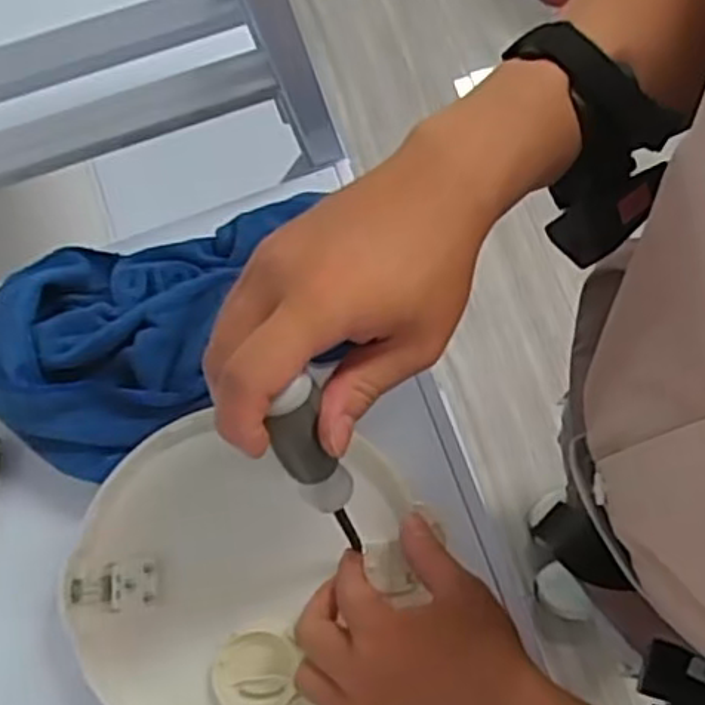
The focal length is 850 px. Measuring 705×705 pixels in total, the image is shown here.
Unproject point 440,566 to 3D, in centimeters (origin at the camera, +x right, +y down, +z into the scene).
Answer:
(5.1, 11.9, 47.1)

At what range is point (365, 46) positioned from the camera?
1970 millimetres

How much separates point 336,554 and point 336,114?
1593 millimetres

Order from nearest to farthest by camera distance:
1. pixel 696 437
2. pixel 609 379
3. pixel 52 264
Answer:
pixel 696 437
pixel 609 379
pixel 52 264

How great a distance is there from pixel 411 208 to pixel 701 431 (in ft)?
0.48

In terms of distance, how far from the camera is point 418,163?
1.177ft

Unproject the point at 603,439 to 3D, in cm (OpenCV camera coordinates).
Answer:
(11.5, 4.0, 37.3)

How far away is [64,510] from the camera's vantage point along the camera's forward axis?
0.61m

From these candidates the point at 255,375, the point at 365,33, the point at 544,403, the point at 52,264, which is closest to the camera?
the point at 255,375

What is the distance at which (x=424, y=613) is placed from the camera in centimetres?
44.9

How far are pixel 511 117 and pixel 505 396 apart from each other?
3.951 ft

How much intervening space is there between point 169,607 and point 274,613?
6.2 cm

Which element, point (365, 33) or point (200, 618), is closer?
point (200, 618)

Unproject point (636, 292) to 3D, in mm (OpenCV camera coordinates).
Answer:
(124, -26, 356)

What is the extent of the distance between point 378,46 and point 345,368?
1765mm

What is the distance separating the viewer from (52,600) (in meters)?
0.60

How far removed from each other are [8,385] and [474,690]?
12.94 inches

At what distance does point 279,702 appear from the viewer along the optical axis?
52.0 cm

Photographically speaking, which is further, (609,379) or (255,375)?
(609,379)

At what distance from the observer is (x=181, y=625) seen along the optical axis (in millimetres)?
540

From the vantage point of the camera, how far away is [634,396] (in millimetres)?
350

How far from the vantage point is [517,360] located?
1546 mm
